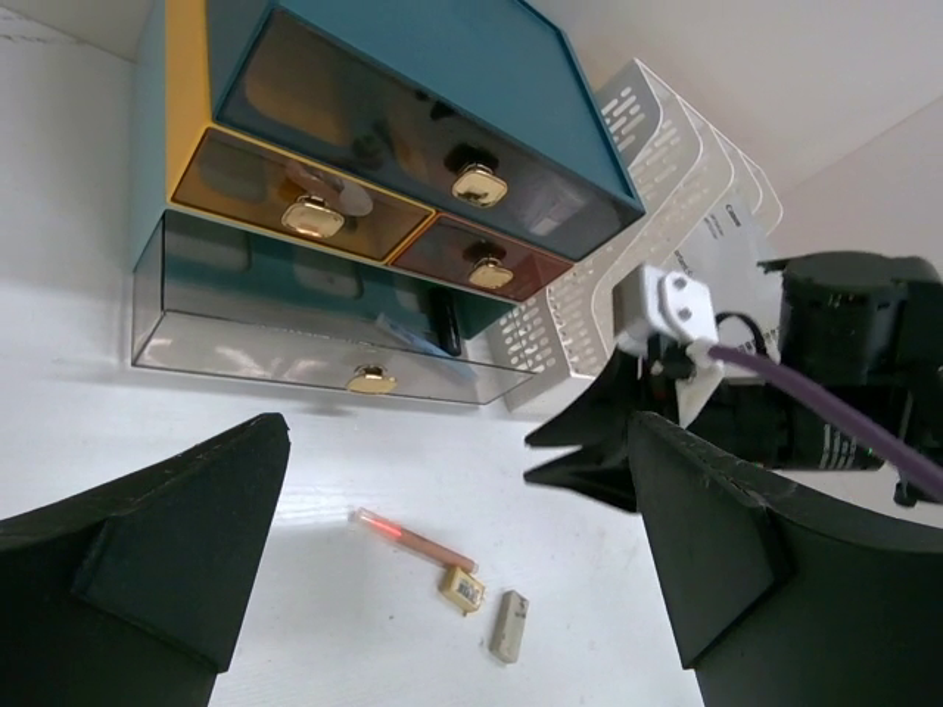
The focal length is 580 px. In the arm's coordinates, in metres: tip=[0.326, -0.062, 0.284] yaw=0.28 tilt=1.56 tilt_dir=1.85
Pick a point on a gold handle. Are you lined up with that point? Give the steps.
Gold handle: pixel (479, 187)
Going straight down, the gripper lands at: (145, 632)
Error right in the picture ≈ 0.073 m
Error up in the picture ≈ 0.255 m
Picture right, in the arm's axes = (cos(yaw), sin(yaw)) = (cos(0.28), sin(0.28)) = (0.961, 0.276)
Picture up, in the arm's axes = (-sin(yaw), cos(yaw)) = (-0.276, 0.961)
Move = error right × picture right + error up × picture up = 0.073 × (0.961, 0.276) + 0.255 × (-0.276, 0.961) = (0.000, 0.265) m
Goal = tip + move = (0.326, -0.062) + (0.000, 0.265) = (0.326, 0.203) m
Length of the move = √(0.000² + 0.265²) = 0.265 m
Lined up (within 0.02 m)? 0.265 ≥ 0.02, so no
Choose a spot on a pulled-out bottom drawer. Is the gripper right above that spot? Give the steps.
Pulled-out bottom drawer: pixel (233, 302)
Going straight down, the gripper lands at: (145, 632)
Error right in the picture ≈ -0.016 m (measured in the arm's xy plane; from this camera angle, the point appears right of the landing spot)
Error up in the picture ≈ 0.237 m
Picture right, in the arm's axes = (cos(yaw), sin(yaw)) = (cos(0.28), sin(0.28)) = (0.961, 0.276)
Picture up, in the arm's axes = (-sin(yaw), cos(yaw)) = (-0.276, 0.961)
Move = error right × picture right + error up × picture up = -0.016 × (0.961, 0.276) + 0.237 × (-0.276, 0.961) = (-0.081, 0.223) m
Goal = tip + move = (0.326, -0.062) + (-0.081, 0.223) = (0.245, 0.161) m
Length of the move = √((-0.081)² + 0.223²) = 0.237 m
Lined up (within 0.02 m)? 0.237 ≥ 0.02, so no
